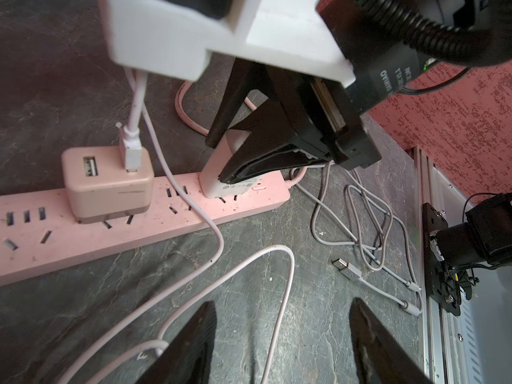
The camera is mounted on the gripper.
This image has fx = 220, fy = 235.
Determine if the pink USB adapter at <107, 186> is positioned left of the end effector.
Yes.

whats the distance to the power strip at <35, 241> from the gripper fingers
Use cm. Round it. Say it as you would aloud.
Fifteen centimetres.

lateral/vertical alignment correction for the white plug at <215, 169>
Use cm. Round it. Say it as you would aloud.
Left by five centimetres, then up by two centimetres.

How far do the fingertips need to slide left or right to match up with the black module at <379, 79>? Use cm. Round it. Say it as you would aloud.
Right by five centimetres.

